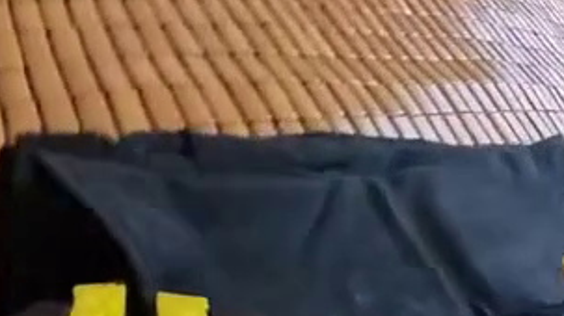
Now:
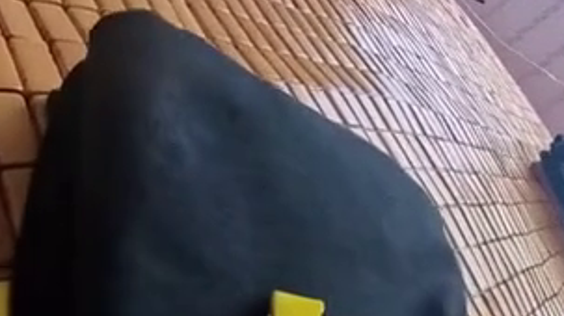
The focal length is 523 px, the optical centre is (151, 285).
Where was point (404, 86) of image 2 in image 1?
[519, 67]
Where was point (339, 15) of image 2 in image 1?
[454, 11]
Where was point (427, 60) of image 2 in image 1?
[545, 35]
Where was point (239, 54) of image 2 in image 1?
[365, 68]
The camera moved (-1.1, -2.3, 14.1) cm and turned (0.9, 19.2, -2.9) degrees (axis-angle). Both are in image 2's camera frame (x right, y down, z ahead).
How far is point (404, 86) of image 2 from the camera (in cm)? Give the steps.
In image 1: (519, 67)
Lens distortion: too large to triangulate
Estimated depth ≈ 55.2 cm
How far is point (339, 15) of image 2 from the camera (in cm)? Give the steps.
In image 1: (454, 11)
Lens distortion: too large to triangulate
Estimated depth ≈ 55.0 cm
